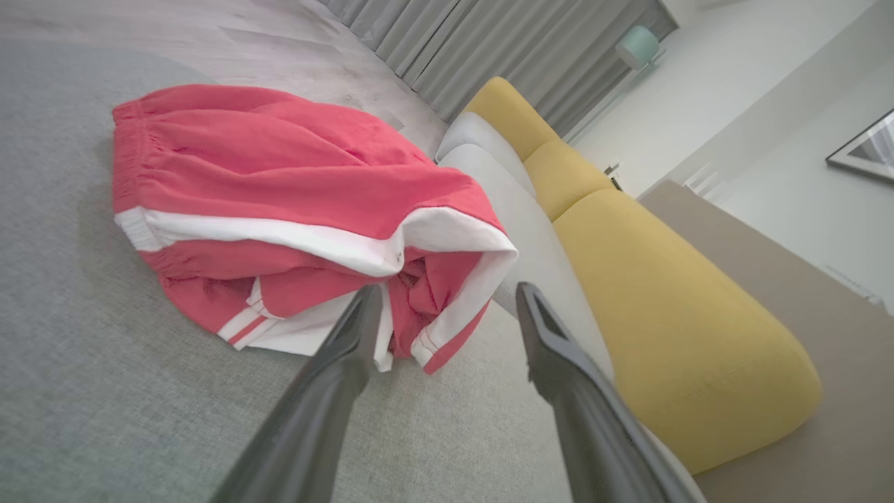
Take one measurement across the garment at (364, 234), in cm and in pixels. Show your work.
Actual size ≈ 18.4 cm
Edge pixels: (113, 198), (515, 257)
Size in pixels = √((515 − 113)² + (257 − 198)²) = 406 px
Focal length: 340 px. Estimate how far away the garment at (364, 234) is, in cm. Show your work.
Depth = focal length × actual size ÷ size in pixels = 340 × 18.4 ÷ 406 = 15.4 cm
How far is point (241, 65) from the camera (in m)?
1.202
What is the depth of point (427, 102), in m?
3.346
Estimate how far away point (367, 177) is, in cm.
16.8
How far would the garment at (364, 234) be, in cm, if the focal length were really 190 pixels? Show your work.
Depth = focal length × actual size ÷ size in pixels = 190 × 18.4 ÷ 406 = 8.6 cm
